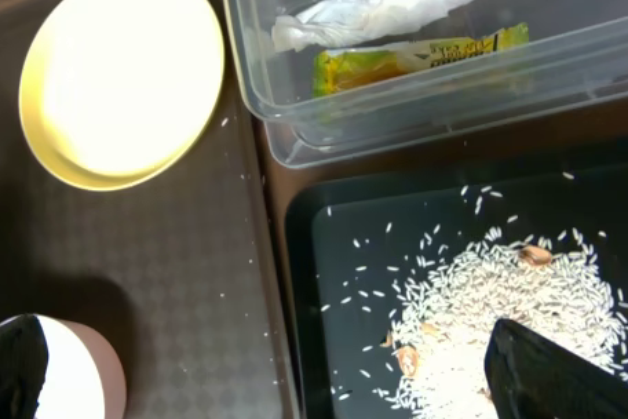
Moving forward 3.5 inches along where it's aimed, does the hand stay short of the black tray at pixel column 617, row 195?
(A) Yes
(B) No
A
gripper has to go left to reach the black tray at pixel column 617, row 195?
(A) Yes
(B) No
B
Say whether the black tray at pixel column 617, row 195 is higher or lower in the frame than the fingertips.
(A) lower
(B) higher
B
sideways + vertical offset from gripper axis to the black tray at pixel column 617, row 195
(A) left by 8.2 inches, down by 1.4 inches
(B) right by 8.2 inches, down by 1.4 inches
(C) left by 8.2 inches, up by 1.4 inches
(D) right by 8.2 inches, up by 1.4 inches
B
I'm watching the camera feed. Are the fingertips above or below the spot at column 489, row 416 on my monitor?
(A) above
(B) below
A
